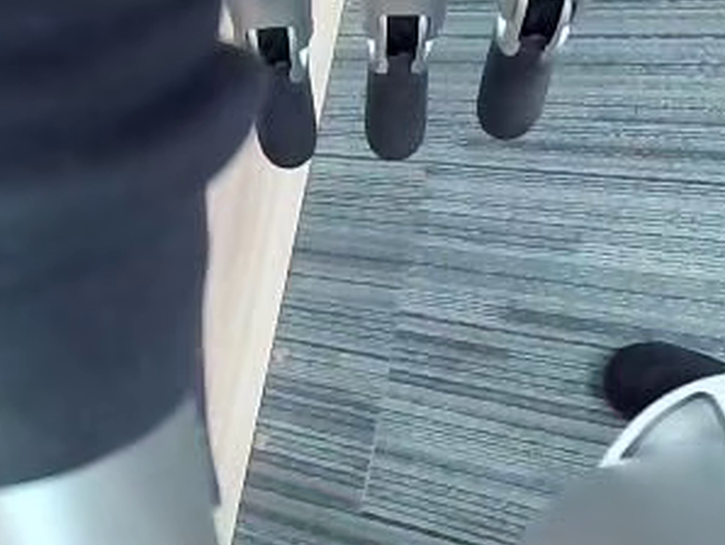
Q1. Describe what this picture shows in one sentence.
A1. Parts of a robotic hand are seen from above a floor, with a pale, wood-like surface and a large rounded object on the left.

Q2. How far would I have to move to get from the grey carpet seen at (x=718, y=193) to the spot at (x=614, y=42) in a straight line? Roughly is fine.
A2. 15 centimeters

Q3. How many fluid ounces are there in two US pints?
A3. There are 32 US fluid ounces in two US pints.

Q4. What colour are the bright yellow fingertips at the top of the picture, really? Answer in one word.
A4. Black

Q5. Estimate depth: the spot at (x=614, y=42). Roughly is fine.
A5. 65 centimeters

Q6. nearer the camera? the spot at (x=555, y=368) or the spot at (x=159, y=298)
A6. the spot at (x=159, y=298)

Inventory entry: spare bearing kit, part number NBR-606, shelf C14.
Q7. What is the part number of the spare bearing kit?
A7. The part number is NBR-606.

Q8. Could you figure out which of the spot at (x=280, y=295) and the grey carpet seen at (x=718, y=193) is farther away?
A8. the spot at (x=280, y=295)

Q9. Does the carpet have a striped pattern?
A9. Yes, the carpet has stripes.

